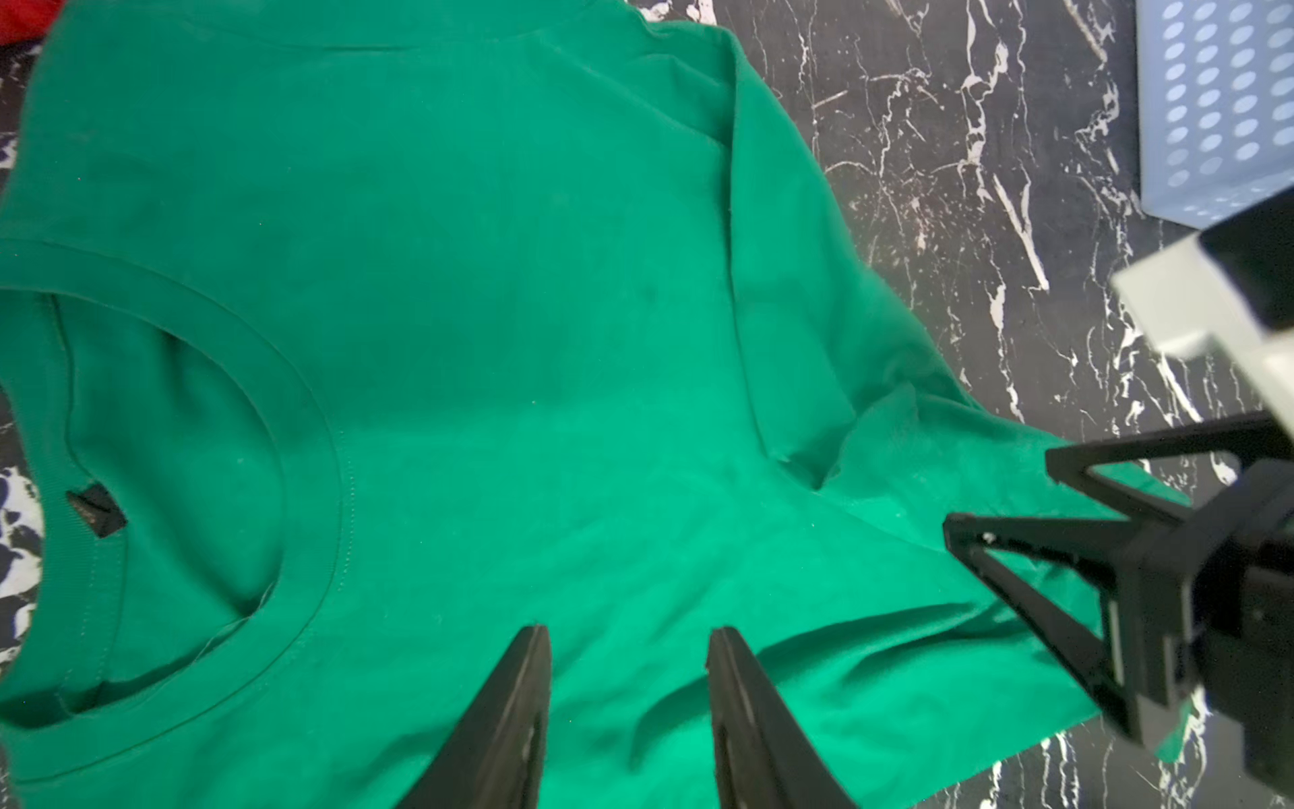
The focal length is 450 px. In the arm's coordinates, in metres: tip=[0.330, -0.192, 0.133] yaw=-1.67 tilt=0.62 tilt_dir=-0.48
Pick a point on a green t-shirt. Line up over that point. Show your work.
Green t-shirt: pixel (469, 352)
Where the gripper would land: (568, 539)
Offset right in the image: about -0.045 m
Offset up in the image: about 0.080 m
Image right, in the arm's axes = (cos(yaw), sin(yaw)) = (cos(-1.67), sin(-1.67)) = (-0.099, -0.995)
Image up, in the arm's axes = (-sin(yaw), cos(yaw)) = (0.995, -0.099)
Move = offset right * image right + offset up * image up = -0.045 * (-0.099, -0.995) + 0.080 * (0.995, -0.099) = (0.084, 0.037) m
Goal = tip + move = (0.330, -0.192) + (0.084, 0.037) = (0.414, -0.155) m
Length of the move = sqrt(0.084^2 + 0.037^2) = 0.092 m
Lined up before moving (within 0.02 m)? 0.092 >= 0.02, so no
